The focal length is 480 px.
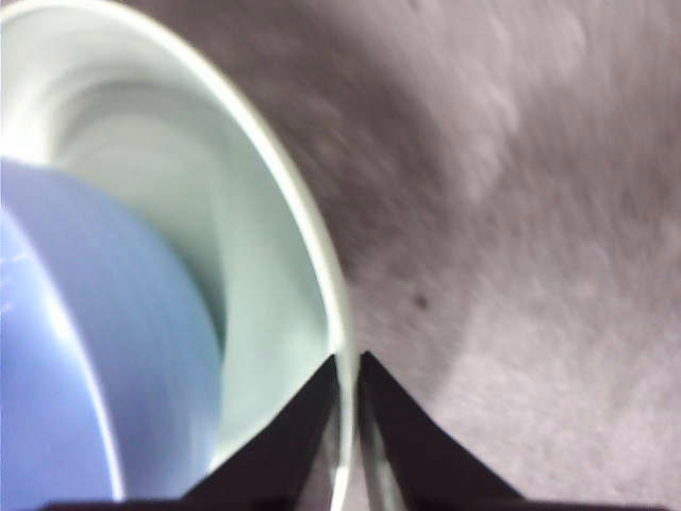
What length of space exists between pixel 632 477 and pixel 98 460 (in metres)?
0.167

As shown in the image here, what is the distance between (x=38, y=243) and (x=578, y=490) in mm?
155

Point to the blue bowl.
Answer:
[76,350]

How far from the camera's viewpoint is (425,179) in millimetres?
133

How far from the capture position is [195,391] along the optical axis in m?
0.137

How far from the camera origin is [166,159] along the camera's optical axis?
155 millimetres

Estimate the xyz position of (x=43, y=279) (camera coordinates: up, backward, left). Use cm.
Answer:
(-0.6, -10.5, 6.6)

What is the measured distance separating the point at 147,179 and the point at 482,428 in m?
0.133

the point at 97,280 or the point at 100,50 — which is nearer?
the point at 97,280

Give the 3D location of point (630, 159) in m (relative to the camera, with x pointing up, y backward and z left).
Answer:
(0.022, -0.114, -0.066)

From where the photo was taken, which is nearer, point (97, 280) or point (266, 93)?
point (97, 280)

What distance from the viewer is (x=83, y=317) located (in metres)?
0.108

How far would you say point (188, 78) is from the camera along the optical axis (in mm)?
141

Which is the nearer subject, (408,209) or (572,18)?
(572,18)

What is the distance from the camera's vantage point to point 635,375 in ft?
0.409

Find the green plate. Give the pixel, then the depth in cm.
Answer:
(266, 266), 14.8 cm

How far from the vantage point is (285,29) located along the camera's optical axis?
137 mm

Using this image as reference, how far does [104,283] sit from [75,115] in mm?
77

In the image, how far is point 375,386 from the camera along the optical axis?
3.97 inches
